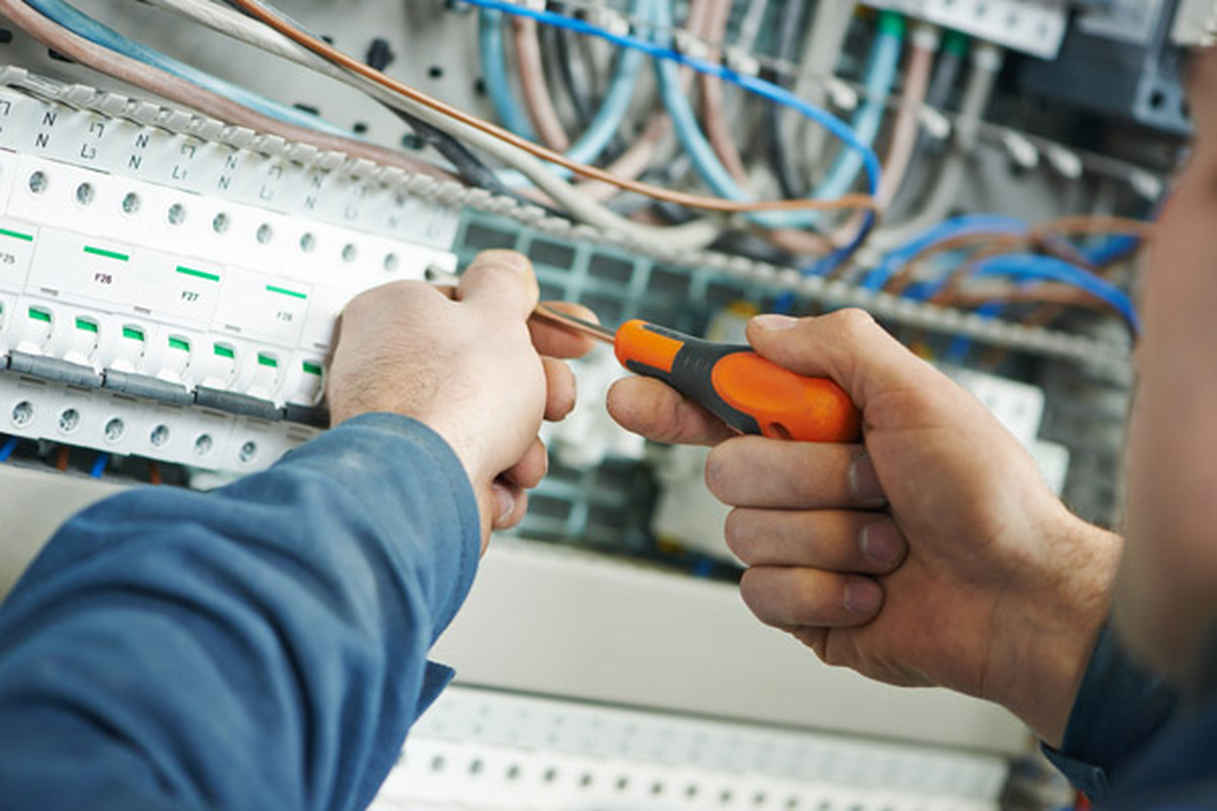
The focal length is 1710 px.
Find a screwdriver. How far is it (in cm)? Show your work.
Location: (723, 378)
Endpoints: (426, 272), (856, 430)
Apparent size = √((856 - 426)² + (430 - 272)²) = 458 px
Physical size ≈ 17.0 cm
Distance from the camera = focal length × physical size / apparent size = 1710 × 17.0 / 458 = 63.5 cm
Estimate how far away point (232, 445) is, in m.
0.691
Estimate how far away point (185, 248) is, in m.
0.659
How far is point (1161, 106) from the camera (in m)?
0.850
